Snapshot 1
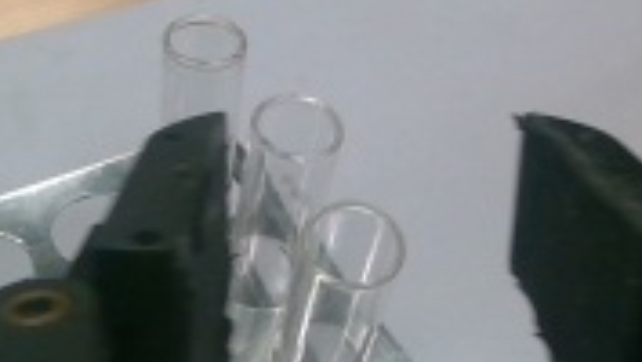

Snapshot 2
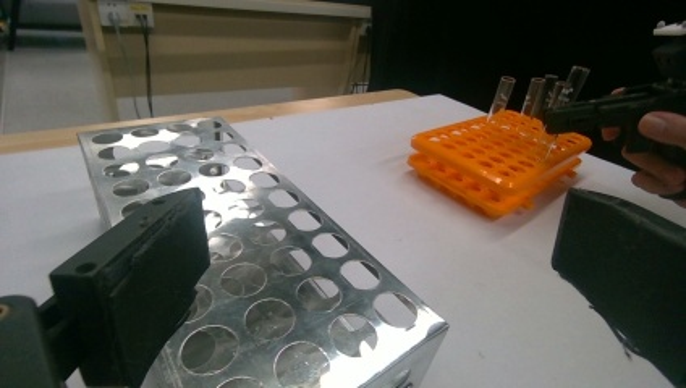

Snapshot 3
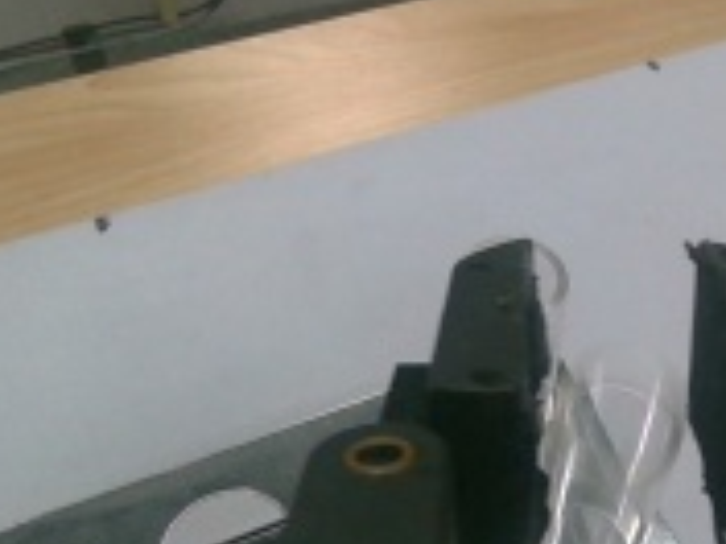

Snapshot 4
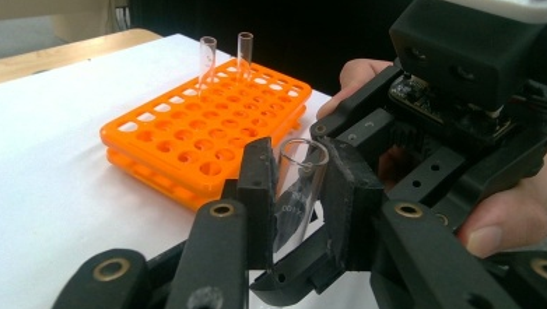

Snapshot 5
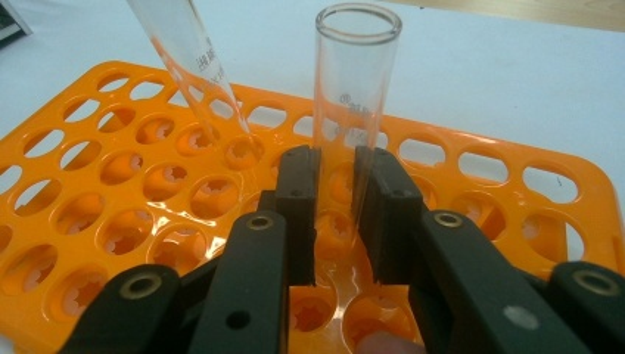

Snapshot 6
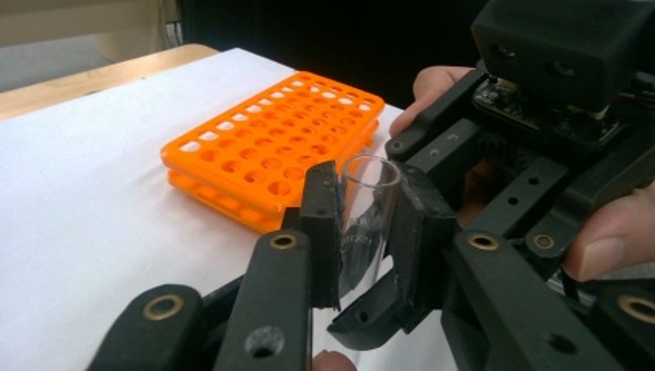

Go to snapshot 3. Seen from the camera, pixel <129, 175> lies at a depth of 33.2 cm.
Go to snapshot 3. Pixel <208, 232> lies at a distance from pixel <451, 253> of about 7.4 cm.
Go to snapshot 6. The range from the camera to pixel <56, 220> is 26.0 cm.
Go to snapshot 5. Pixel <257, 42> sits 26.5 cm from the camera.
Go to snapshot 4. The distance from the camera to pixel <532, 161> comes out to 11.3 cm.
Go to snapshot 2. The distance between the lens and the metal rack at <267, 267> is 16.0 cm.
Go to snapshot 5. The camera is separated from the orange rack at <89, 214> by 12.0 cm.
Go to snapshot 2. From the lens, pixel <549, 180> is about 39.8 cm away.
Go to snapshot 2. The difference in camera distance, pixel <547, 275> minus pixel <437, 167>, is -9.0 cm.
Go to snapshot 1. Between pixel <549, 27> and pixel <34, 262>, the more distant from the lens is pixel <549, 27>.
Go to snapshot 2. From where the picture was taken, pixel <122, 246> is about 6.3 cm away.
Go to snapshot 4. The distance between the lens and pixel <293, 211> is 9.2 cm.
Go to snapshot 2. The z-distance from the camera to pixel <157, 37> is 136.5 cm.
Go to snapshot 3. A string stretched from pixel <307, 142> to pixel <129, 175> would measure 6.2 cm.
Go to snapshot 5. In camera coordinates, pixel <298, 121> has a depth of 14.1 cm.
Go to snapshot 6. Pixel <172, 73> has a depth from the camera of 47.9 cm.
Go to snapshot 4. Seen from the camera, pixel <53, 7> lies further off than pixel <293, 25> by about 33.7 cm.
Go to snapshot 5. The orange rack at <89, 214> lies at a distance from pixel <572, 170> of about 17.9 cm.
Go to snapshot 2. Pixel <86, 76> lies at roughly 248.8 cm from the camera.
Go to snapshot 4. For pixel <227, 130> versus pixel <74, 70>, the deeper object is pixel <74, 70>.
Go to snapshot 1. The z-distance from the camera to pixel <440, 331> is 24.2 cm.
